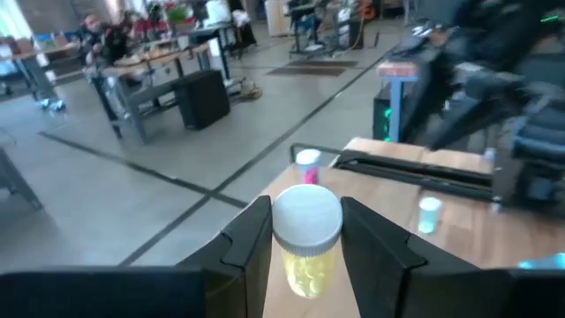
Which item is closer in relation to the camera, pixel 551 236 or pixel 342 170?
pixel 551 236

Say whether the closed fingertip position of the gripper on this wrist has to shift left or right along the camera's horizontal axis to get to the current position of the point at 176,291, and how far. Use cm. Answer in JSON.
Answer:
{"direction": "left", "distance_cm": 2.3}

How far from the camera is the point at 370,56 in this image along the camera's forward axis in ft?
16.975

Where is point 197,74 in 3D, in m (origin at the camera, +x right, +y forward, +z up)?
(-1.018, 3.336, 1.015)

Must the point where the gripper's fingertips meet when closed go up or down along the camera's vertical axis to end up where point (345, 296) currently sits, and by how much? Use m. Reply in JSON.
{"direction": "down", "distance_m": 0.148}

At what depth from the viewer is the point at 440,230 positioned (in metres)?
0.493

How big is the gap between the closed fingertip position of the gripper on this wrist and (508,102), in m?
0.261

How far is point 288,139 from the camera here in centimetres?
283.2

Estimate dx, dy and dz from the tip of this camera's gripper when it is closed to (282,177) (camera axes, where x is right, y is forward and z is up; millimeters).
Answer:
(-12, 333, -5)

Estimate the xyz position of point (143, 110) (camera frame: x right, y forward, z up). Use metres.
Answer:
(-1.697, 3.428, 0.609)

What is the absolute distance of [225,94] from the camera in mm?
3614

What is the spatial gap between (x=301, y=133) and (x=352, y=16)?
4202 mm

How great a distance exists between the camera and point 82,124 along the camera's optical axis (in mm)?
4001

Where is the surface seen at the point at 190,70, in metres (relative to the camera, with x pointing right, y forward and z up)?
(-1.289, 3.905, 1.249)

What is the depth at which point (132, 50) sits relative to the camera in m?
3.218

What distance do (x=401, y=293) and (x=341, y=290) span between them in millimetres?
331

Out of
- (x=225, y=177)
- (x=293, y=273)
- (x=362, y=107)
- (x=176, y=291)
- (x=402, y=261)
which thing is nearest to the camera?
(x=176, y=291)

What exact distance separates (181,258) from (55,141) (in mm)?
3145

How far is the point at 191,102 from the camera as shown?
124.88 inches

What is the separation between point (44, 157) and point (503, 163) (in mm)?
4147

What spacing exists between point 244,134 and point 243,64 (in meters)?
2.786

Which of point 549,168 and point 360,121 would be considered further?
point 360,121

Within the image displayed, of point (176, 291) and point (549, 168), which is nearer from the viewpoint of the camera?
point (176, 291)

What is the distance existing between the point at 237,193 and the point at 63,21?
4772 mm

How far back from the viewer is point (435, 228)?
19.70 inches

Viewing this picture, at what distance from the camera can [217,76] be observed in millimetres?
3442

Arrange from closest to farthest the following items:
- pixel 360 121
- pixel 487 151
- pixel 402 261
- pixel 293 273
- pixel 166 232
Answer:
pixel 402 261 → pixel 293 273 → pixel 487 151 → pixel 166 232 → pixel 360 121
